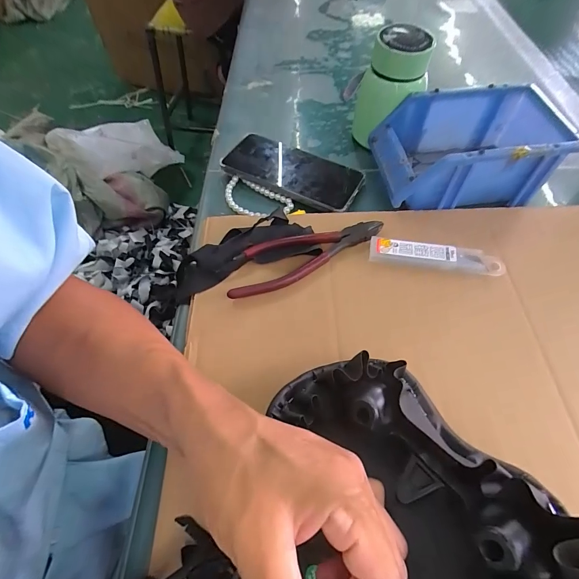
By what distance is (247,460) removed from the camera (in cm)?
14.2

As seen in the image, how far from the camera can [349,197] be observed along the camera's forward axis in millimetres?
377

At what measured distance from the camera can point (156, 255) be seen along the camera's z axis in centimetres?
117.1

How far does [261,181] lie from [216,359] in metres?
0.218

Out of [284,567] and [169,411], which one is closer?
[284,567]

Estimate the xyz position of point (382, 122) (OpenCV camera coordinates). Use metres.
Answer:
(0.113, -0.203, 0.406)

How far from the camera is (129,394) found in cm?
19.5

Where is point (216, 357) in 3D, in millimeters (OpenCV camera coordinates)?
(-62, 58, 285)

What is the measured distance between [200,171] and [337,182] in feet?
4.202

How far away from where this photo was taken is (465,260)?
1.040 feet

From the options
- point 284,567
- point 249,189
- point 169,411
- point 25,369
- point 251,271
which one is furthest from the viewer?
point 249,189

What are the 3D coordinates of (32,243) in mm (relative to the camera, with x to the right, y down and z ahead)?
(-150, -27, 195)

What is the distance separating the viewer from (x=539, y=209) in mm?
362

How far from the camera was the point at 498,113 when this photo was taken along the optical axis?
0.406 m

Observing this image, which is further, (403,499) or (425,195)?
(425,195)

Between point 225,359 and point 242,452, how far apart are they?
14.6cm

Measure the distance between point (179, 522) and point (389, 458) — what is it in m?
0.143

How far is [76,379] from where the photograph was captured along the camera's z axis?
219 millimetres

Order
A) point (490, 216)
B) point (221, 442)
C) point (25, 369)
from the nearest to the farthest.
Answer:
point (221, 442)
point (25, 369)
point (490, 216)

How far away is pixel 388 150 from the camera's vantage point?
38.2 centimetres

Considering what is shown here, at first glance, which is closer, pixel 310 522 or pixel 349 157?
pixel 310 522

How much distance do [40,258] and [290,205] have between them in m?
0.252

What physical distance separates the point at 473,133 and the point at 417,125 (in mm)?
82
